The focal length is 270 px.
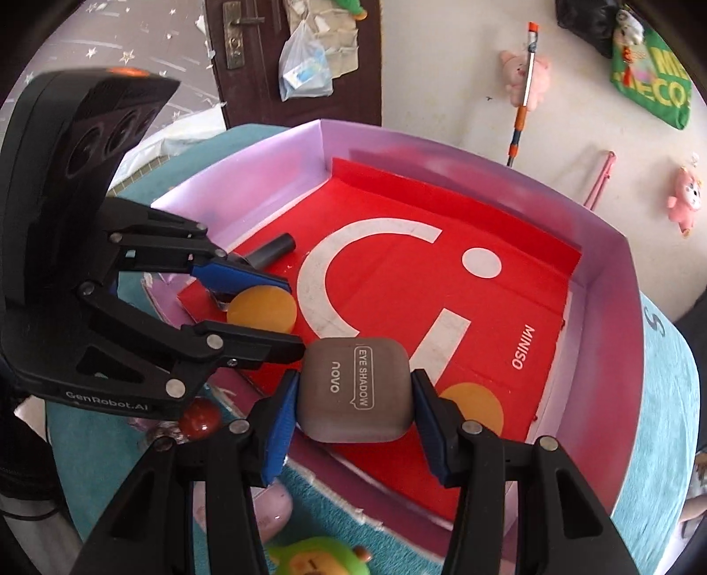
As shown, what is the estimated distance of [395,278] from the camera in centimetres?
18.8

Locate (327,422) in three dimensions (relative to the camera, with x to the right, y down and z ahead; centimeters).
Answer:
(-1.0, 4.5, 9.9)

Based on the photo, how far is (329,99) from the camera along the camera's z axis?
855mm

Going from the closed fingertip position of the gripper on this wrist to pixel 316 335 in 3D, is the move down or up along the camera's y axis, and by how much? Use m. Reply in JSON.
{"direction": "up", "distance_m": 0.019}

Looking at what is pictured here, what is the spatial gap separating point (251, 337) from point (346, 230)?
0.458 ft

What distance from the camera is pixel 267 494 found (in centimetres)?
9.4

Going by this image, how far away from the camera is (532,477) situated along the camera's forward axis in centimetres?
5.4

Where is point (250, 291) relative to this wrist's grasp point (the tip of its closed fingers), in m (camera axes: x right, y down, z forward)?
(-0.058, -0.045, 0.013)

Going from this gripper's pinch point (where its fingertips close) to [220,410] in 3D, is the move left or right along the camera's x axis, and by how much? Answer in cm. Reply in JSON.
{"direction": "left", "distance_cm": 7.4}

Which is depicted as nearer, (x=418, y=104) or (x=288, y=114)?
(x=288, y=114)

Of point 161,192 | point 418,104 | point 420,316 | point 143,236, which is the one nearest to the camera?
point 143,236

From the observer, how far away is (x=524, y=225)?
178 millimetres

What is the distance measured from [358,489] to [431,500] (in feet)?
0.12

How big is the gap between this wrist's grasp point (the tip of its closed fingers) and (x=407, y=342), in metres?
0.04

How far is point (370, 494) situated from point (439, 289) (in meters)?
0.14

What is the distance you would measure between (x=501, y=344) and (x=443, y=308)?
45 millimetres

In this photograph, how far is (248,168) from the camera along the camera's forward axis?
8.35 inches

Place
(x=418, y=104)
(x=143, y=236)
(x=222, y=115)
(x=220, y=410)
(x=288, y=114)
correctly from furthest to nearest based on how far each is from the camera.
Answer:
1. (x=418, y=104)
2. (x=288, y=114)
3. (x=222, y=115)
4. (x=220, y=410)
5. (x=143, y=236)

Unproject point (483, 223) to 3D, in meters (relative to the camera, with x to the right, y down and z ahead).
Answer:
(0.108, -0.070, 0.201)

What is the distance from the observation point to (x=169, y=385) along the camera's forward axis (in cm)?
7.2

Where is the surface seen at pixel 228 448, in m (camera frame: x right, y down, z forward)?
(-0.036, 0.041, 0.065)

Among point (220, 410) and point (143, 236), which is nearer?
point (143, 236)

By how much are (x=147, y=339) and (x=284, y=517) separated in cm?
9.4

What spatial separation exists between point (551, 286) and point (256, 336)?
206 mm

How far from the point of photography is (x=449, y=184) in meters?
0.20

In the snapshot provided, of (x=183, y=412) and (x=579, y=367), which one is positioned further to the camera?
(x=579, y=367)

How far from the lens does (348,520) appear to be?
0.10m
